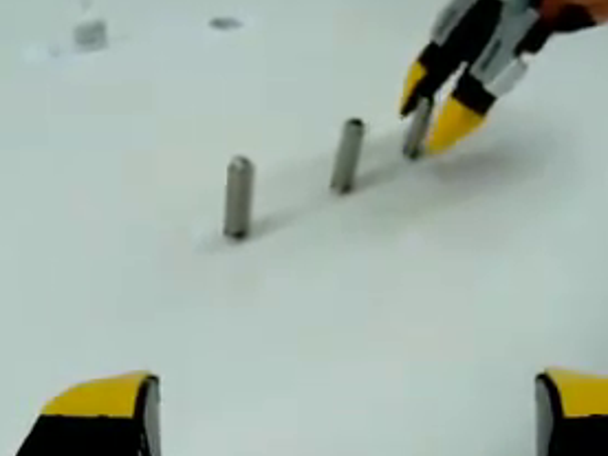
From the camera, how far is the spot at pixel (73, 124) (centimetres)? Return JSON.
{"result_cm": 34.3}
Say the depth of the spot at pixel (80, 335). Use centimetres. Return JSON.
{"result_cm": 22.3}
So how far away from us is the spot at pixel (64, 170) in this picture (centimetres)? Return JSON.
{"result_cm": 30.6}
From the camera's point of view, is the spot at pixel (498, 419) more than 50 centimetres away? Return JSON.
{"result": false}
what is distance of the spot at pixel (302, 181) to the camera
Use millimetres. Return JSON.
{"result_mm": 336}
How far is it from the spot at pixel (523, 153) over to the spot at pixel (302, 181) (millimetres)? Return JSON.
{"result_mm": 224}
